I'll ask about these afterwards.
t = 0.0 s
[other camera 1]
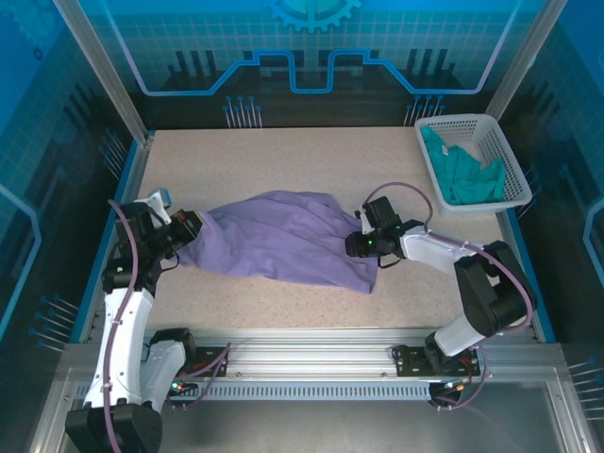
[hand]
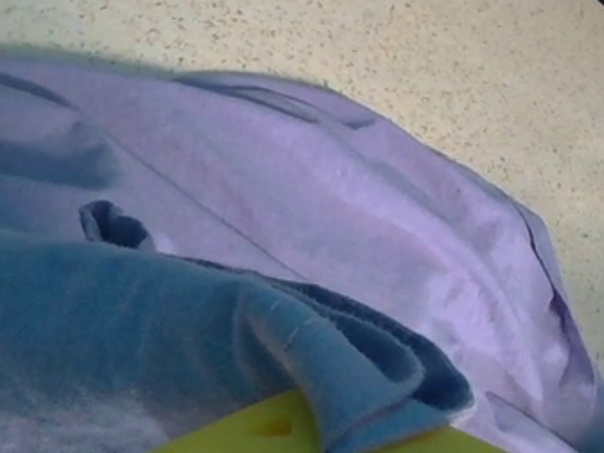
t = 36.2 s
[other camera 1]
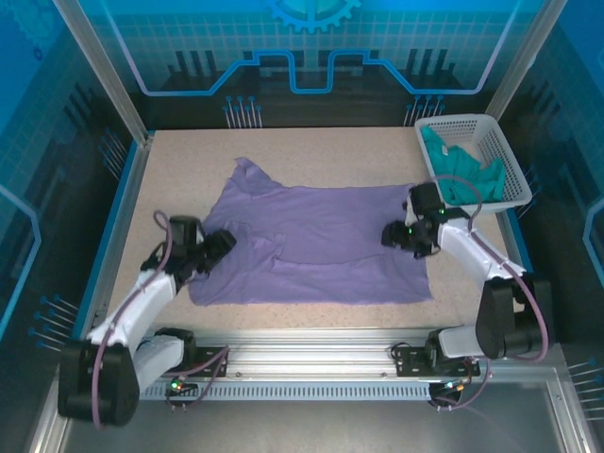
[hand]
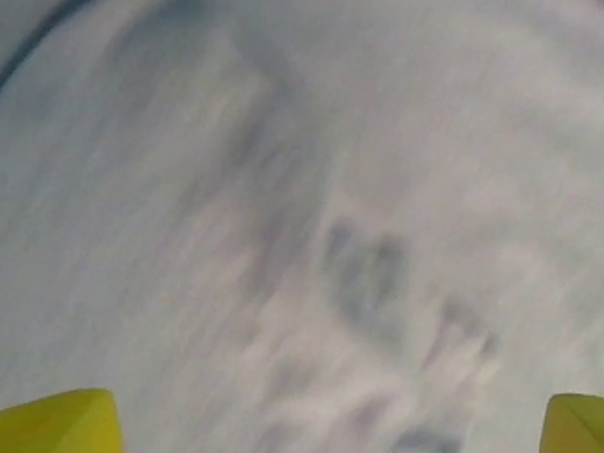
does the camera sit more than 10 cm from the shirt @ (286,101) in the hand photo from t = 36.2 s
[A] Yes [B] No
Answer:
[A]
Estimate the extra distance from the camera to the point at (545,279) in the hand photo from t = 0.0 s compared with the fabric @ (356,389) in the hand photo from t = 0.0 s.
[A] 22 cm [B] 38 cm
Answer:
[B]
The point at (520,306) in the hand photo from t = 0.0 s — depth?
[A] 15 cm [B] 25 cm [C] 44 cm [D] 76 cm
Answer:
[C]
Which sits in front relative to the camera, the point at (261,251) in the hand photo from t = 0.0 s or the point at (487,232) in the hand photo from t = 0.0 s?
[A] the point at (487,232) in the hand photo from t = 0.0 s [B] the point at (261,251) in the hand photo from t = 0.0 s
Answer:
[B]
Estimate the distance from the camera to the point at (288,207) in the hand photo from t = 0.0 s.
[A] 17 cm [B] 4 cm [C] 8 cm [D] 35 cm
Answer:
[D]
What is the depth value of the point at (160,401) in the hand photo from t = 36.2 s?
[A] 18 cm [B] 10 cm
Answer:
[A]
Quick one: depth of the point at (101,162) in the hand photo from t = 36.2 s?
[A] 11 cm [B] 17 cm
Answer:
[B]
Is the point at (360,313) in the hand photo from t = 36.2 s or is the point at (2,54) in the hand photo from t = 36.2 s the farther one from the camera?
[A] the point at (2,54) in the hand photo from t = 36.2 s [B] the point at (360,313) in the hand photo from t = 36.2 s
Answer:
[B]
